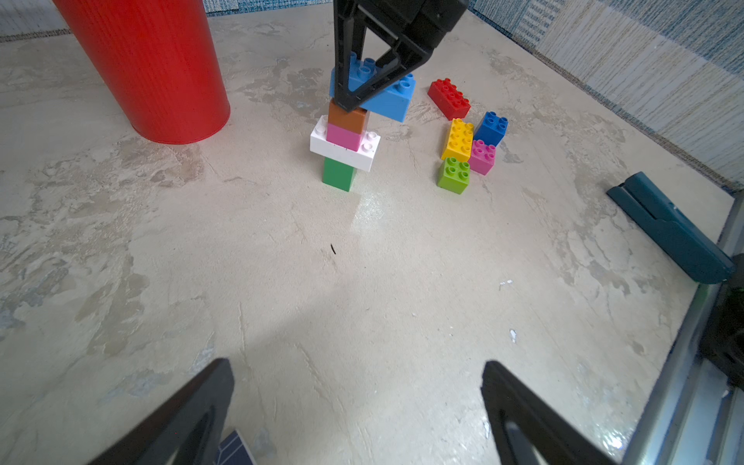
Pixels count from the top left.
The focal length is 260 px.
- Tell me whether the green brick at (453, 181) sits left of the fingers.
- no
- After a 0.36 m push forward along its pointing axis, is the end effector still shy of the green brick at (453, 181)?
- no
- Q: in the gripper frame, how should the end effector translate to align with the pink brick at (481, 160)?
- right by 0.155 m / up by 0.007 m
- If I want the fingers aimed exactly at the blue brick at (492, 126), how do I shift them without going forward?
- right by 0.176 m / up by 0.041 m
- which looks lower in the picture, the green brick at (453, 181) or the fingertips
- the fingertips
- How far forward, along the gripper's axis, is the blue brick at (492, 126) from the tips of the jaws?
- ~0.306 m
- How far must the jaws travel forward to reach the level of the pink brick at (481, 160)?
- ~0.273 m
